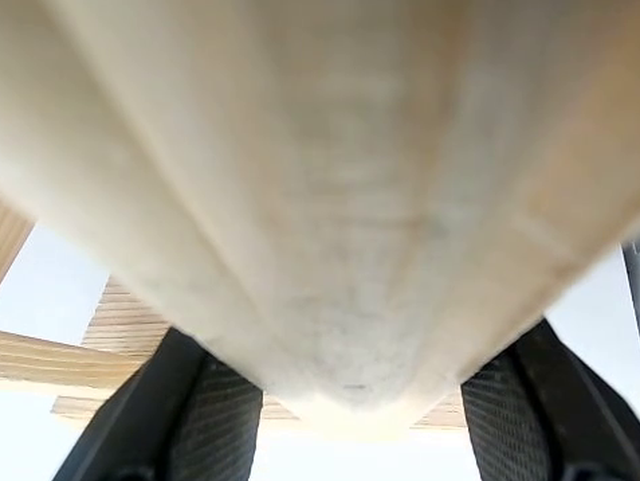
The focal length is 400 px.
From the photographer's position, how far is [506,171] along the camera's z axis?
41 mm

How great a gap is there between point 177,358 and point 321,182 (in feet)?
0.126

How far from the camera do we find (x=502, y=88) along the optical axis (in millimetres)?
36

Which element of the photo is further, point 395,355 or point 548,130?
point 395,355

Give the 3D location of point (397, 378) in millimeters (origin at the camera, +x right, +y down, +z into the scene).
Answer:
(13, 23, 67)

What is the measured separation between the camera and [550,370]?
0.057 meters

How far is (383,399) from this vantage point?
0.074 meters

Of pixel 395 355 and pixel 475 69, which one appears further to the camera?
pixel 395 355

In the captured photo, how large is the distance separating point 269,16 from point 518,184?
29mm

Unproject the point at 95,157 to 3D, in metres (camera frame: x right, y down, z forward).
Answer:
(-0.023, -0.008, 0.044)

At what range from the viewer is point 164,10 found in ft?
0.116

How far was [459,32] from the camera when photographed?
3.4 cm

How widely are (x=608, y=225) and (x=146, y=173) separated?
52 mm

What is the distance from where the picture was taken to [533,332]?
0.204 feet

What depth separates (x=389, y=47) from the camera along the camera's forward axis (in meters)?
0.035

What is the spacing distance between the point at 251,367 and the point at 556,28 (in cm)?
6.0

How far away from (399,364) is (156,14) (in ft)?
0.181

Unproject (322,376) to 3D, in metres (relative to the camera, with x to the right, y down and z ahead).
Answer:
(0.001, 0.023, 0.067)

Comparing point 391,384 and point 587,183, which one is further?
point 391,384

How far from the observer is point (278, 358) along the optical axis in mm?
65

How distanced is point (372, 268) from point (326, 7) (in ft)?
0.093
